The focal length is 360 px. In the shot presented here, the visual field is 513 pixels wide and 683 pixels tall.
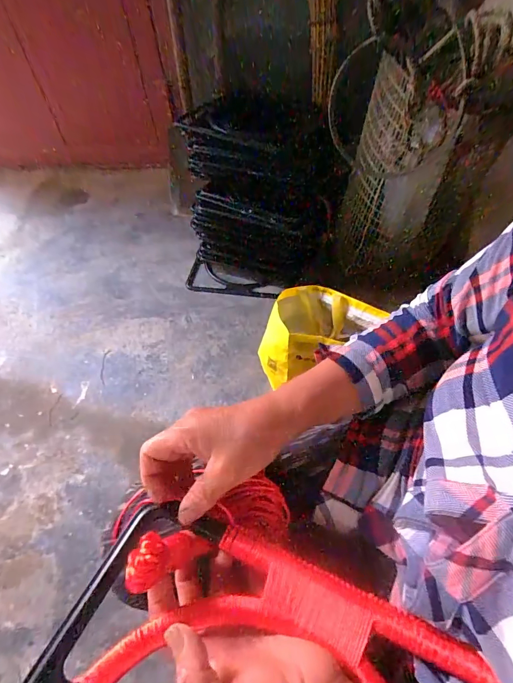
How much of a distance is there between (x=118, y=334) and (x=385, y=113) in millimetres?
825

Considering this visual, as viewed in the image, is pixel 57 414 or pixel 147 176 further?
pixel 147 176

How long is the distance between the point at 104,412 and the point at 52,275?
1.961 ft

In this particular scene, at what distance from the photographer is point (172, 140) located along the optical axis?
91.9 centimetres

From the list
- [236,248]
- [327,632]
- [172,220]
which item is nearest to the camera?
[327,632]

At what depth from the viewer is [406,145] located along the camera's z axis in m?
0.694

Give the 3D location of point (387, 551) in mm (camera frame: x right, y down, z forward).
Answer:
(111, 178, 294)

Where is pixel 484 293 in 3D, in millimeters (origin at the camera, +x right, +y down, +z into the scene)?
(191, -40, 293)

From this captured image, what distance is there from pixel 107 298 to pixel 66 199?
0.491 metres

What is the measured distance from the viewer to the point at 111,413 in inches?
33.13

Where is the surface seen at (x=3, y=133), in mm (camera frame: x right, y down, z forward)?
(-904, -744, 1316)

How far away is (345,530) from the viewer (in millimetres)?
325

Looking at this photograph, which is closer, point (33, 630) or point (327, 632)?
point (327, 632)

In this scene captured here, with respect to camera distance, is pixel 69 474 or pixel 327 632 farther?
pixel 69 474

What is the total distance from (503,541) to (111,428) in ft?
2.562

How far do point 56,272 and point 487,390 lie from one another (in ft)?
4.207

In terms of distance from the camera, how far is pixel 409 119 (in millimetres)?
657

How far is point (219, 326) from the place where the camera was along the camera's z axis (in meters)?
0.984

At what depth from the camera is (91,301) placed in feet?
3.578

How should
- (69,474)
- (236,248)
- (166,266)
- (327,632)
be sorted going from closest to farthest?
(327,632), (69,474), (236,248), (166,266)

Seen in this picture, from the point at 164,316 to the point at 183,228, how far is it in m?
0.392

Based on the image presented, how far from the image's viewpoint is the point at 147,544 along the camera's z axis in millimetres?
263

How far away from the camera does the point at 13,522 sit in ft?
2.315
